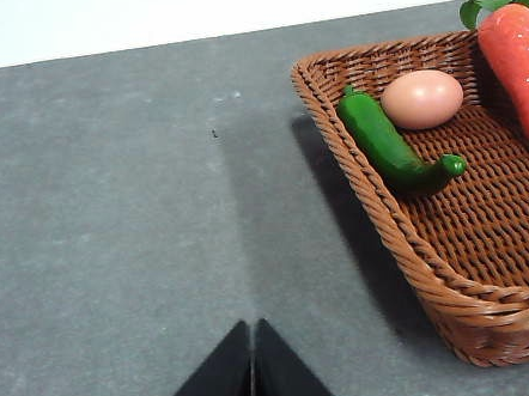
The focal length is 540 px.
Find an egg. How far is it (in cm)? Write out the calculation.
Position in the image: (424, 98)
Edges: (413, 72), (432, 127)
Size in pixels = √((432 − 413)² + (127 − 72)²) = 58 px
True size ≈ 4.6 cm
Depth = focal length × true size ÷ size in pixels = 540 × 4.6 ÷ 58 = 42.8 cm
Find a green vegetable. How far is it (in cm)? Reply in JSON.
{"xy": [405, 172], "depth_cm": 33.9}
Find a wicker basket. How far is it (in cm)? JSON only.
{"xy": [511, 257], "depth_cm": 30.2}
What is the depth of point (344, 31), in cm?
70.5
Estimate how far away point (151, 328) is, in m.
0.30
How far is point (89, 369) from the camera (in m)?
0.28
